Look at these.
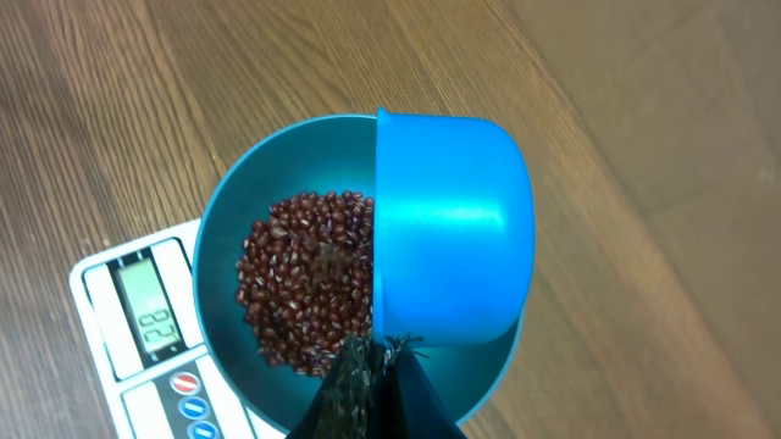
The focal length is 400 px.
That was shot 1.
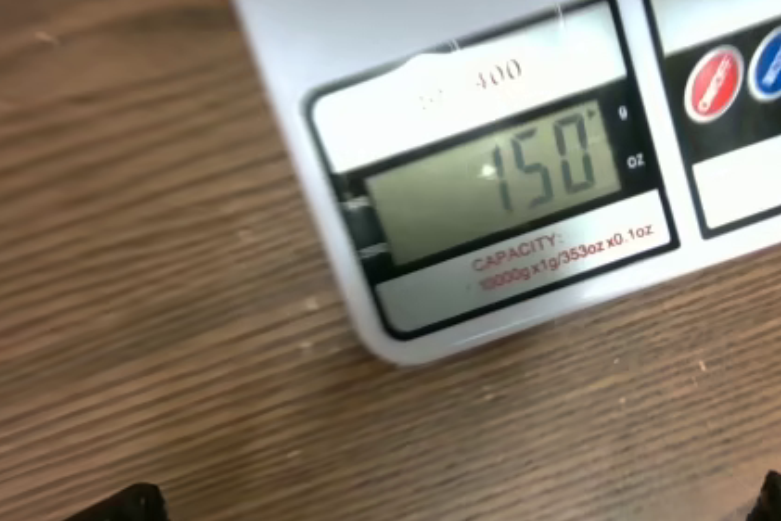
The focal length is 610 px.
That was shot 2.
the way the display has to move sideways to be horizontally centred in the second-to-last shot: right.
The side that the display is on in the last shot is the right.
